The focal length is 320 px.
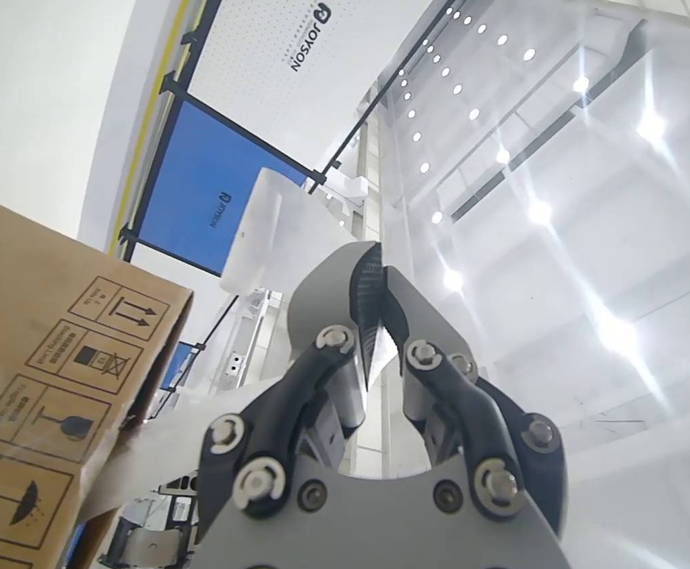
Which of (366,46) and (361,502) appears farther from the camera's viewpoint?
(366,46)

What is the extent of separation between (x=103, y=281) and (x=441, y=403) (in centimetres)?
24.2

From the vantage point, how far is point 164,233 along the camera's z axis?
299.5cm

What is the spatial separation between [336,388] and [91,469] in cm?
16.2

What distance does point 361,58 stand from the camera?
1892 mm

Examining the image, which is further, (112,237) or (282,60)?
(112,237)

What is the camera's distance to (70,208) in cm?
38.5

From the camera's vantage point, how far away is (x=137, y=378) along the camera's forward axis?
8.14 inches

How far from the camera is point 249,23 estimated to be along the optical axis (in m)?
1.812

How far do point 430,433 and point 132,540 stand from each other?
0.449 metres

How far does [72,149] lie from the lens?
0.323 m

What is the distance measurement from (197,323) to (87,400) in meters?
4.007

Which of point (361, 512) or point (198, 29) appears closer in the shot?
point (361, 512)

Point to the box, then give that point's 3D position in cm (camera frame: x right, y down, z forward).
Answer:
(44, 345), at (-16.7, 3.4, 18.9)

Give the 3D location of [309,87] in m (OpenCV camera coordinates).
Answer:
(-0.234, -1.277, 2.035)

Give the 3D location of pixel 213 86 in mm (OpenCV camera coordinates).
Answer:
(-859, -1282, 2081)

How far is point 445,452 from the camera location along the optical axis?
0.268 feet

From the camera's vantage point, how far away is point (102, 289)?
0.742 feet
